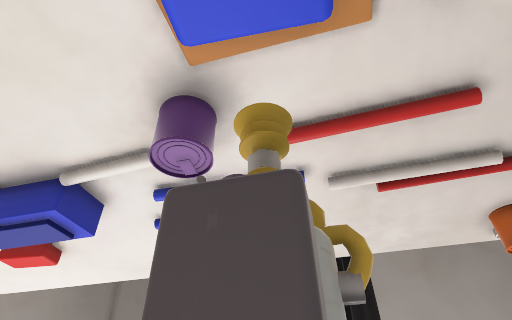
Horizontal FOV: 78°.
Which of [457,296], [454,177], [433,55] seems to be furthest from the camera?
[457,296]

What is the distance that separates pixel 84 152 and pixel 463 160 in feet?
1.537

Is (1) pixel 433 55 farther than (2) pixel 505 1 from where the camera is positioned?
Yes

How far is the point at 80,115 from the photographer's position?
34.1cm

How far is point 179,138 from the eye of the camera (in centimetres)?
28.5

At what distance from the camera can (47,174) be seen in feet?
1.386

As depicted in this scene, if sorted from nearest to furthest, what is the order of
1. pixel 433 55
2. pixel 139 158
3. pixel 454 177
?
pixel 433 55 → pixel 139 158 → pixel 454 177

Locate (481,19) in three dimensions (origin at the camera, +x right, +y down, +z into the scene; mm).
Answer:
(188, -117, 265)

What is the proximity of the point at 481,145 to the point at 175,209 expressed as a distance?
44.0 centimetres

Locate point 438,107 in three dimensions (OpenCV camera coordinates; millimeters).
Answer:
(183, -53, 319)

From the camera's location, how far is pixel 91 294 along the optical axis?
269.3cm

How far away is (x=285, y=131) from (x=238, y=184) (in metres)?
0.064

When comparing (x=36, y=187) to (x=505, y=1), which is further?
(x=36, y=187)

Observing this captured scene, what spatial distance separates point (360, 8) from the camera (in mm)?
248

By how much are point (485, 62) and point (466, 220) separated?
0.349 meters

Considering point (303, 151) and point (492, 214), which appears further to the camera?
point (492, 214)

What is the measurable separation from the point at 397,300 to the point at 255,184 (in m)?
2.745

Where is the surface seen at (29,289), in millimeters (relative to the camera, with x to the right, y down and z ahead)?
(-566, 324, 796)

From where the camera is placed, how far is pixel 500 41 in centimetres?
28.1

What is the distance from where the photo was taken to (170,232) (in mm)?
64

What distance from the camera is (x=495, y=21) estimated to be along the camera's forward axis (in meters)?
0.267

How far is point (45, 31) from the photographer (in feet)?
0.874

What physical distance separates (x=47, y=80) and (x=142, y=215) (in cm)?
26.7
